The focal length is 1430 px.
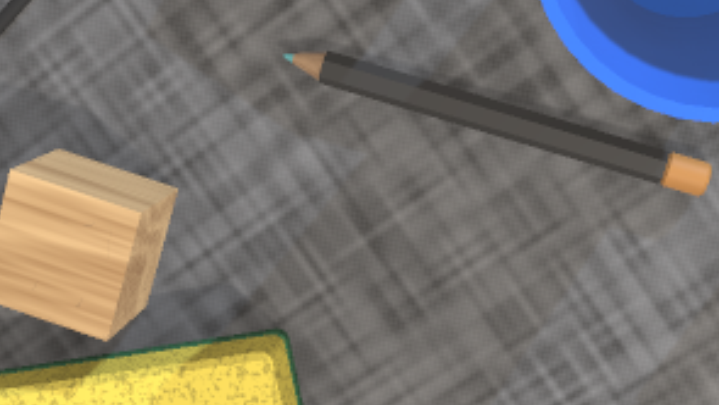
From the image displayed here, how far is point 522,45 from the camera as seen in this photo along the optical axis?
1.339 ft

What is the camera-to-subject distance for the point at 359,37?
414mm

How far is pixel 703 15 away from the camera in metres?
0.395

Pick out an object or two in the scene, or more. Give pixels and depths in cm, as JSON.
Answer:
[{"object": "pencil", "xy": [508, 120], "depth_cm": 40.3}]

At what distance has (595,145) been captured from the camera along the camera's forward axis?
0.401 meters

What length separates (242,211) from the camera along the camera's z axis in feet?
1.407

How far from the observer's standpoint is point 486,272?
422 millimetres
